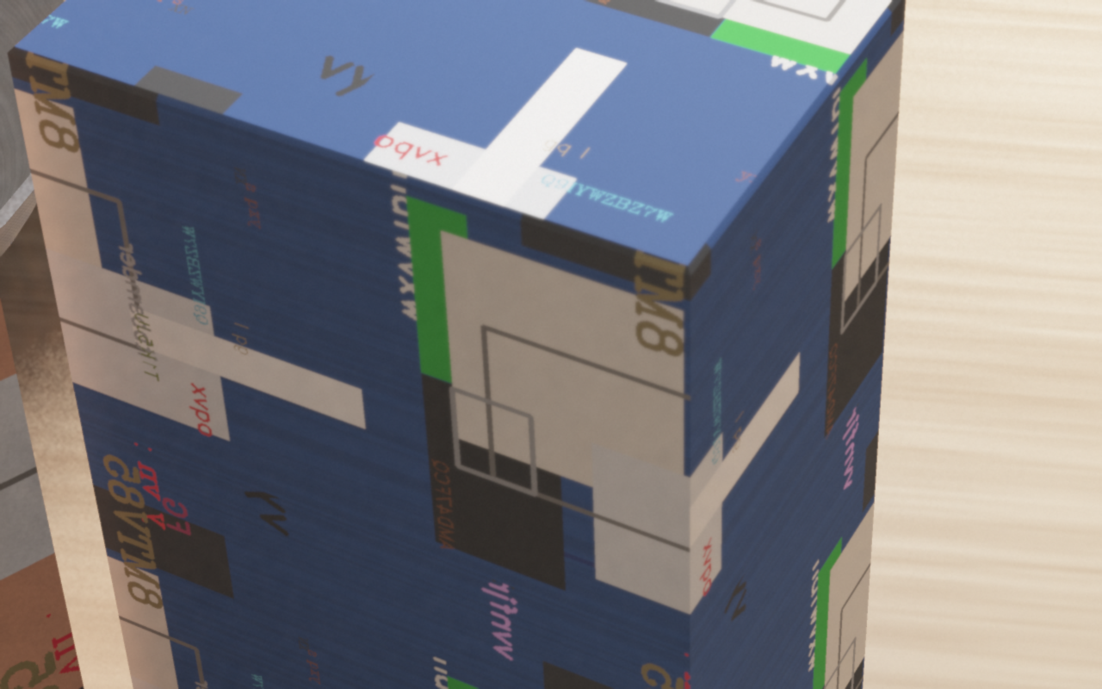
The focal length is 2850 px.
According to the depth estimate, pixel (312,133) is 37.2 centimetres from the camera.
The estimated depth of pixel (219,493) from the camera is 42.9 centimetres.
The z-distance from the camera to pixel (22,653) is 45.5 centimetres.
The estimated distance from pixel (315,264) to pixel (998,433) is 21.0 centimetres.
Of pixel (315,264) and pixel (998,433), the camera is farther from pixel (998,433).
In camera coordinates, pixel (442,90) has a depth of 37.8 centimetres.
